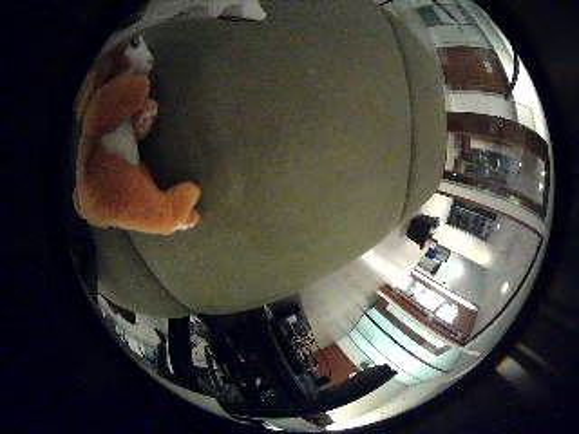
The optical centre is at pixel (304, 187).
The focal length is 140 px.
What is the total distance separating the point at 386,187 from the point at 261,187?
0.797 ft

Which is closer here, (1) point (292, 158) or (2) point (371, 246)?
(1) point (292, 158)

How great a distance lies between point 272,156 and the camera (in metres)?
0.139

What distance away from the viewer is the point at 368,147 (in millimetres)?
201

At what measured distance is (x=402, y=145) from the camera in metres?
0.254

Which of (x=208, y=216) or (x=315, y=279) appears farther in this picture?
(x=315, y=279)

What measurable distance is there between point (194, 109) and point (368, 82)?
0.238m

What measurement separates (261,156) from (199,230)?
10.8 centimetres

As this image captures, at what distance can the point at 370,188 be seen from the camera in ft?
0.752

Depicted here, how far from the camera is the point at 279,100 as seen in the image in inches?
4.98

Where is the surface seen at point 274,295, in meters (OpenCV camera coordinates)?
(-0.059, 0.203, 0.197)

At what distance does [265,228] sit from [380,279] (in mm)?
2438

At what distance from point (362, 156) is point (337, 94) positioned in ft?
0.324

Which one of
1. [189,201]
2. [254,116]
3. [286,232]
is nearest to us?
[189,201]

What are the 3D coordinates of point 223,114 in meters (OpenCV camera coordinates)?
(-0.078, -0.065, 0.106)

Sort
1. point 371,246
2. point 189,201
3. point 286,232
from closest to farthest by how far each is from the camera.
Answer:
point 189,201, point 286,232, point 371,246

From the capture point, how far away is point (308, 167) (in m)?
0.162

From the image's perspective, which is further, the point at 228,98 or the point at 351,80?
the point at 351,80

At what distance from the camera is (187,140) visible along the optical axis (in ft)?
0.308

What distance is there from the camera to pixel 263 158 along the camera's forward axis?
13.5 cm

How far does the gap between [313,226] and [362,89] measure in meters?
0.221

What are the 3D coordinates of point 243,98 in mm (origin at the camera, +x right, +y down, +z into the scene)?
(-61, -83, 110)

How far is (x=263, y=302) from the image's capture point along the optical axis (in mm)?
192
